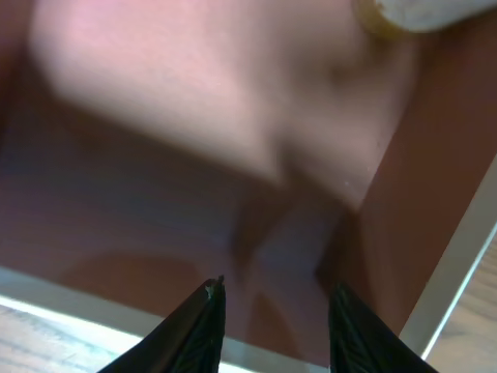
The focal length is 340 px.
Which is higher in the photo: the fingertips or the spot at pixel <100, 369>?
the fingertips
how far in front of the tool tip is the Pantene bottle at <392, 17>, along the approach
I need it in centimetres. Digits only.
8.7
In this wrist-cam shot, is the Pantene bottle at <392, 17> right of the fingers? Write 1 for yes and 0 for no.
1
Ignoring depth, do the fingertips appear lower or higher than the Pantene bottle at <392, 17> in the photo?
lower
